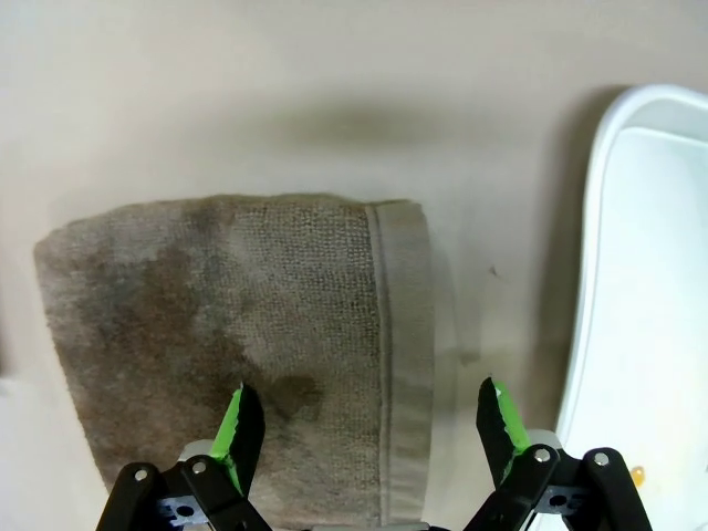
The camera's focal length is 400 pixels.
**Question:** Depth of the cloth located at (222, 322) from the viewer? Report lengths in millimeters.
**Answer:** 146 mm.

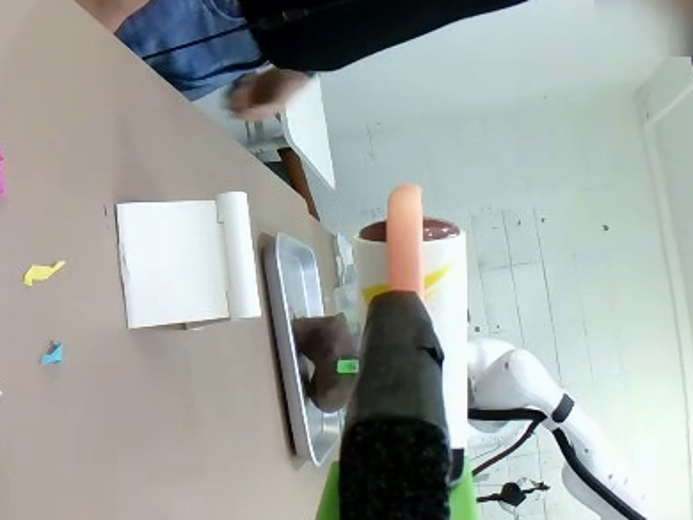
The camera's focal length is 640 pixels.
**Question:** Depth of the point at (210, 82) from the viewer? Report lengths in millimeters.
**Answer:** 846 mm.

